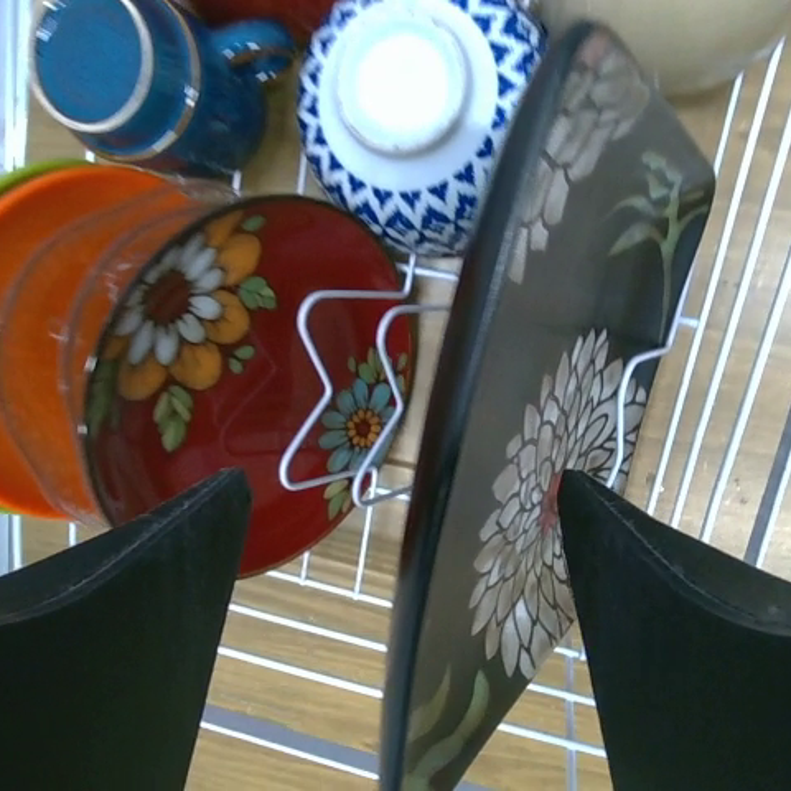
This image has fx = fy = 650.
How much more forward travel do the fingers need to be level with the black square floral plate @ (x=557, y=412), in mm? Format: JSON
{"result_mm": 29}
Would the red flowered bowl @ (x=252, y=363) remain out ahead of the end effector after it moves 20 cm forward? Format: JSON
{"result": false}
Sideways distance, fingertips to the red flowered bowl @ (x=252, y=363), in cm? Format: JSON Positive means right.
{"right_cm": -6.4}
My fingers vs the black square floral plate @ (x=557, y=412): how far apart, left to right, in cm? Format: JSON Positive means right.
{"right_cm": 4.1}
